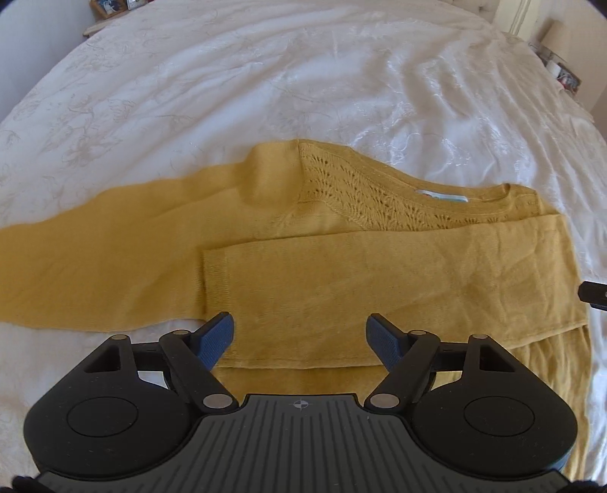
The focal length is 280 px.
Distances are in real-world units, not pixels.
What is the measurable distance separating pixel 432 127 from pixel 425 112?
38 mm

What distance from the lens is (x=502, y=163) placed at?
307 mm

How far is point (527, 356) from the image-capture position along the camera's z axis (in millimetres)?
195

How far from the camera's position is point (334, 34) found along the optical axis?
1.472 feet

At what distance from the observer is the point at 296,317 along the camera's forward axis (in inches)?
8.01

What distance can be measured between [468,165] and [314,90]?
0.224 m

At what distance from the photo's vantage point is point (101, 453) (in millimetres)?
35

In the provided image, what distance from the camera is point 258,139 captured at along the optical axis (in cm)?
27.8

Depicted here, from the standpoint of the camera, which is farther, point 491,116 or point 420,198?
point 491,116

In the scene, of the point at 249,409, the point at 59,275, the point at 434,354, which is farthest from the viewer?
the point at 59,275

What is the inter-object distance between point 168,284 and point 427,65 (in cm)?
59.5

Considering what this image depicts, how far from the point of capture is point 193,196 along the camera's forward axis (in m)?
0.235

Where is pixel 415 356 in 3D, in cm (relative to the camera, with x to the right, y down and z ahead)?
(3.8, 3.4, 8.2)

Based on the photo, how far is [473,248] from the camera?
0.237m

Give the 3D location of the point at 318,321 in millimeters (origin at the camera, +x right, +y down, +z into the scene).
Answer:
(14, 50, 203)

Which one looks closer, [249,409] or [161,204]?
[249,409]

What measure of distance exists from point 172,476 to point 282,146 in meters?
0.269

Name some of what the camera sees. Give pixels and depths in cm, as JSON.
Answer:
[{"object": "mustard-yellow knit sweater", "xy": [342, 281], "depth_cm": 21.7}, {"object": "neckline", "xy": [440, 195], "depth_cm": 26.6}, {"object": "white bedspread", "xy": [266, 83], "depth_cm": 32.8}]
